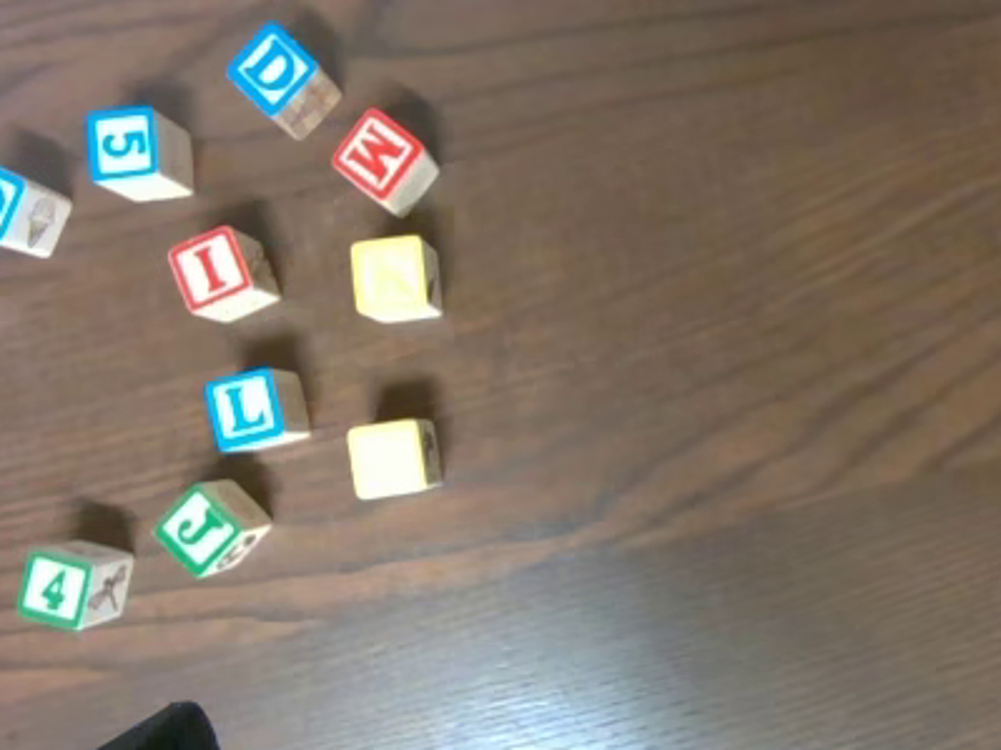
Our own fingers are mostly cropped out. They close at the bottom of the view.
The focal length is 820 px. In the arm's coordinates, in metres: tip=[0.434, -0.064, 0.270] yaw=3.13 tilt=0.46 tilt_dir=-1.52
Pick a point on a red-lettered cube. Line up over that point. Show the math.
Red-lettered cube: at (222, 267)
Spot straight below the gripper: (628, 544)
Gap right in the picture ≈ -0.175 m
Gap up in the picture ≈ 0.119 m
Picture right, in the arm's axes = (cos(yaw), sin(yaw)) = (cos(3.13), sin(3.13)) = (-1.000, 0.012)
Picture up, in the arm's axes = (-sin(yaw), cos(yaw)) = (-0.012, -1.000)
Move = gap right × picture right + gap up × picture up = -0.175 × (-1.000, 0.012) + 0.119 × (-0.012, -1.000) = (0.174, -0.121) m
Target = tip + move = (0.434, -0.064) + (0.174, -0.121) = (0.608, -0.185) m
Length of the move = √(0.174² + (-0.121)²) = 0.212 m
Lined up already (within 0.02 m)? 0.212 ≥ 0.02, so no
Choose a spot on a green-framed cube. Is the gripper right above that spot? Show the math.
Green-framed cube: at (217, 525)
Spot straight below the gripper: (628, 544)
Gap right in the picture ≈ -0.177 m
Gap up in the picture ≈ 0.008 m
Picture right, in the arm's axes = (cos(yaw), sin(yaw)) = (cos(3.13), sin(3.13)) = (-1.000, 0.012)
Picture up, in the arm's axes = (-sin(yaw), cos(yaw)) = (-0.012, -1.000)
Move = gap right × picture right + gap up × picture up = -0.177 × (-1.000, 0.012) + 0.008 × (-0.012, -1.000) = (0.177, -0.010) m
Target = tip + move = (0.434, -0.064) + (0.177, -0.010) = (0.611, -0.074) m
Length of the move = √(0.177² + (-0.010)²) = 0.177 m
Lined up (within 0.02 m)? 0.177 ≥ 0.02, so no
